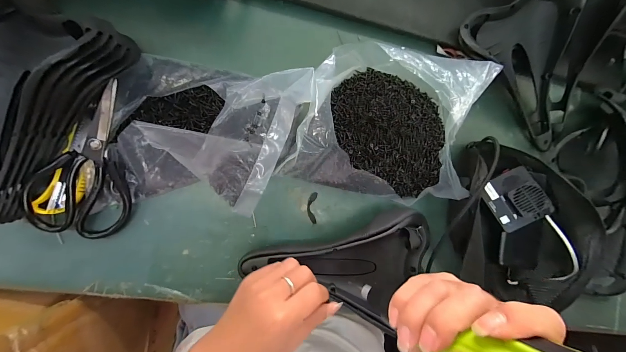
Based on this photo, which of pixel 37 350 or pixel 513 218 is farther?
pixel 513 218

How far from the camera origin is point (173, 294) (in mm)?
360

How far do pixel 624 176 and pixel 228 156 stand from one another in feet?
2.080

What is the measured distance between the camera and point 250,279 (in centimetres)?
30.2

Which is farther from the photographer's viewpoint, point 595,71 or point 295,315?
point 595,71

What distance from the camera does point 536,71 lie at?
418mm

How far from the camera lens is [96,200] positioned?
1.107 ft

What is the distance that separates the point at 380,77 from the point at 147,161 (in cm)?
33.8

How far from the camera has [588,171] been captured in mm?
474

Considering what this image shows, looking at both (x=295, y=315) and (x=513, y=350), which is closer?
(x=513, y=350)

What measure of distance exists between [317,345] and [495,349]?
0.981 ft

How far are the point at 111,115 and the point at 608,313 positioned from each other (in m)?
0.852

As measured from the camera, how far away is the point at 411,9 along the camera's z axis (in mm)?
407

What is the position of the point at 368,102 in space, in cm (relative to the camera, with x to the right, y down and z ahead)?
(8.0, -10.7, 39.1)

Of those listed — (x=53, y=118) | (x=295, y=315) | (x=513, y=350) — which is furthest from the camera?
(x=53, y=118)

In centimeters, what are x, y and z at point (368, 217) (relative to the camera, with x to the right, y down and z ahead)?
(8.4, 6.2, 40.7)

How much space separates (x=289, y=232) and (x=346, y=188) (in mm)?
105

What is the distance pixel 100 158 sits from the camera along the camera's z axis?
319 mm

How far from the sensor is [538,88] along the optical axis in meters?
0.423

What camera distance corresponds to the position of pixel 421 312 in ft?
0.677

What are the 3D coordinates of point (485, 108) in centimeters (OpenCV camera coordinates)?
(28.7, -11.1, 44.6)

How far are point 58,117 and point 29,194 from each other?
0.098 metres

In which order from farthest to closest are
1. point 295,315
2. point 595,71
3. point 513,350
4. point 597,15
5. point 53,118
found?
point 595,71
point 597,15
point 53,118
point 295,315
point 513,350
